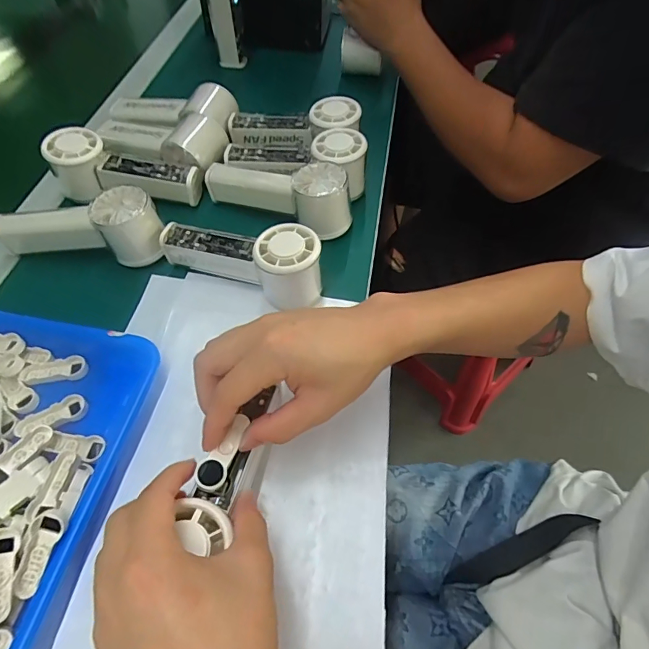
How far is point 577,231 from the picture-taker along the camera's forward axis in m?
0.605

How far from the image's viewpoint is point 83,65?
4.221 ft

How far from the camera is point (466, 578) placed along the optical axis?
0.411 metres

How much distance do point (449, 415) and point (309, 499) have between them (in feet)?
2.745

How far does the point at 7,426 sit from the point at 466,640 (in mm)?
419

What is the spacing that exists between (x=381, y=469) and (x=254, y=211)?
0.302m

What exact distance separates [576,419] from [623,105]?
2.604ft

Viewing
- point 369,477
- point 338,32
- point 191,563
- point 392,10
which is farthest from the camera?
point 338,32

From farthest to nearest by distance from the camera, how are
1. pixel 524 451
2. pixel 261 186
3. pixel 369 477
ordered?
pixel 524 451
pixel 261 186
pixel 369 477

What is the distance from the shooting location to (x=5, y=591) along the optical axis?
0.259 m

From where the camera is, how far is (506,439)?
3.498 feet

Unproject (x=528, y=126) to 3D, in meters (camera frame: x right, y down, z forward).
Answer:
(0.205, -0.200, 0.437)

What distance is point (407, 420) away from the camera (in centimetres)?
108.8

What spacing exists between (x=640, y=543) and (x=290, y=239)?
35.8cm

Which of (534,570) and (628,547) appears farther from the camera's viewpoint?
(534,570)

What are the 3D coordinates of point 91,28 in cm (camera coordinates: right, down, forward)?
(-65.9, -83.9, 122.6)

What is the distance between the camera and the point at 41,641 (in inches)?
10.04

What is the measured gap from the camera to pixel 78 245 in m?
0.418

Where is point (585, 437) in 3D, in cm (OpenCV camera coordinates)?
(61.1, 26.4, 101.4)

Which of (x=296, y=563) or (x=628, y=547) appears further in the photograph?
(x=628, y=547)

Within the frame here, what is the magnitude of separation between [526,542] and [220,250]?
386mm

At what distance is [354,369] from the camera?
0.259 metres

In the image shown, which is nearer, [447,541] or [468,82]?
[447,541]
